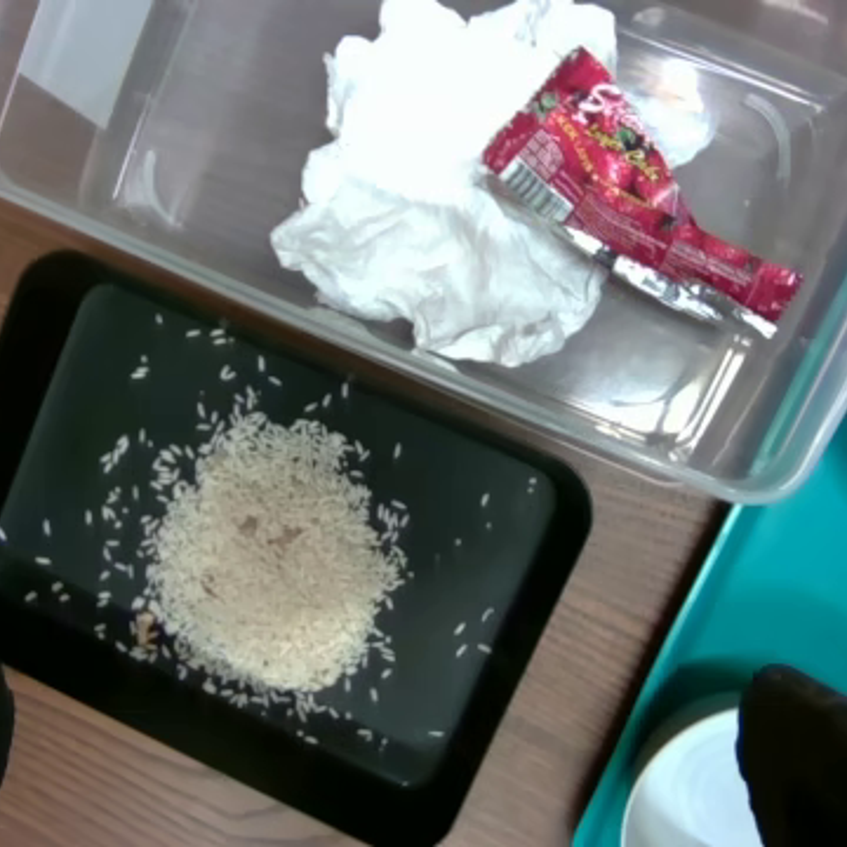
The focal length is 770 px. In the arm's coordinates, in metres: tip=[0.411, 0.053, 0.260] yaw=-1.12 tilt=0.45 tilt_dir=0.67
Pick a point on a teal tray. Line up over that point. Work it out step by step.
Teal tray: pixel (824, 596)
Spot straight below the gripper: (434, 487)
Gap right in the image ≈ 0.174 m
Gap up in the image ≈ -0.044 m
Image right, in the arm's axes = (cos(yaw), sin(yaw)) = (cos(-1.12), sin(-1.12)) = (0.436, -0.900)
Image up, in the arm's axes = (-sin(yaw), cos(yaw)) = (0.900, 0.436)
Move = gap right * image right + gap up * image up = 0.174 * (0.436, -0.900) + (-0.044) * (0.900, 0.436) = (0.036, -0.176) m
Goal = tip + move = (0.411, 0.053) + (0.036, -0.176) = (0.447, -0.123) m
Distance to move = sqrt(0.036^2 + (-0.176)^2) = 0.180 m
Lined up before moving (within 0.02 m)? 0.180 >= 0.02, so no
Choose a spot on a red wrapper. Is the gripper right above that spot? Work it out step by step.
Red wrapper: pixel (577, 163)
Spot straight below the gripper: (434, 487)
Gap right in the image ≈ 0.058 m
Gap up in the image ≈ 0.139 m
Image right, in the arm's axes = (cos(yaw), sin(yaw)) = (cos(-1.12), sin(-1.12)) = (0.436, -0.900)
Image up, in the arm's axes = (-sin(yaw), cos(yaw)) = (0.900, 0.436)
Move = gap right * image right + gap up * image up = 0.058 * (0.436, -0.900) + 0.139 * (0.900, 0.436) = (0.150, 0.008) m
Goal = tip + move = (0.411, 0.053) + (0.150, 0.008) = (0.561, 0.061) m
Distance to move = sqrt(0.150^2 + 0.008^2) = 0.150 m
Lined up (within 0.02 m)? 0.150 >= 0.02, so no
